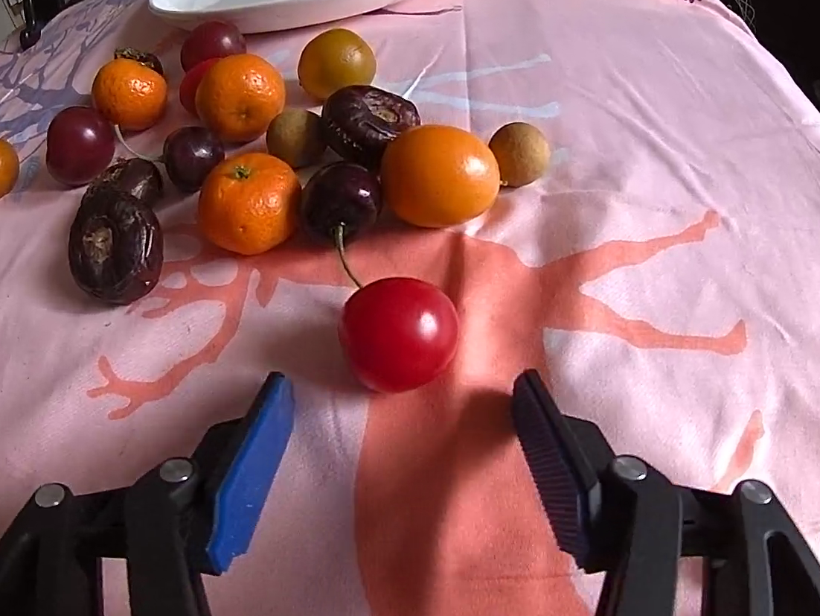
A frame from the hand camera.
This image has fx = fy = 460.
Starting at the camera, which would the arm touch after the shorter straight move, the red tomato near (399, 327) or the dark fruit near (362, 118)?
the red tomato
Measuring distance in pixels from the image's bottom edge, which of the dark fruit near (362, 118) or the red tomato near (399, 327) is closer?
the red tomato
